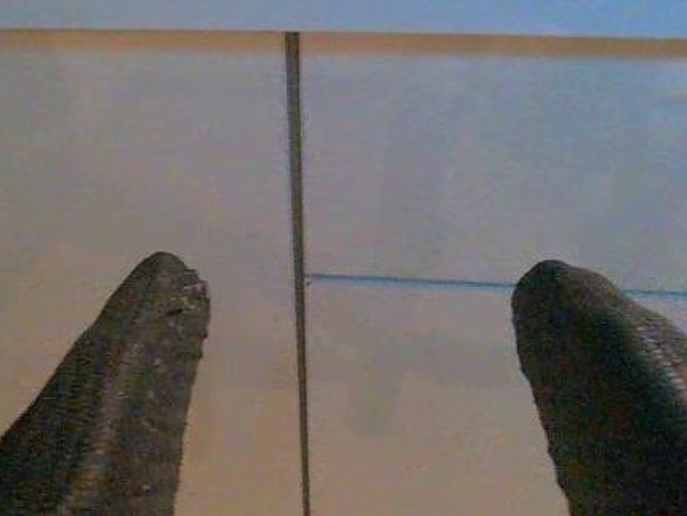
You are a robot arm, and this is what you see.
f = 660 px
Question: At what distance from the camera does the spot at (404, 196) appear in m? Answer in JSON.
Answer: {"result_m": 0.297}

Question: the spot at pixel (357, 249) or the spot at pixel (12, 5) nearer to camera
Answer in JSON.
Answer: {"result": "spot at pixel (12, 5)"}

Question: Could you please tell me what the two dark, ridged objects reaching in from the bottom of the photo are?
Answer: Gripper fingers

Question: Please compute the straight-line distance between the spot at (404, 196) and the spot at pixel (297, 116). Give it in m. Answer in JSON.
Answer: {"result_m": 0.061}

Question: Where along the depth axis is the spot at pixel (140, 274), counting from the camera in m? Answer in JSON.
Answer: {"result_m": 0.092}

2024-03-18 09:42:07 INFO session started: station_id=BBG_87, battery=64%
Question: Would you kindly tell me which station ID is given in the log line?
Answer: BBG_87

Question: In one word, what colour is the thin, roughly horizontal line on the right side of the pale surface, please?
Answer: Blue

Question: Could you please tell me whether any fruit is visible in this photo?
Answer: No, there is no fruit in view.

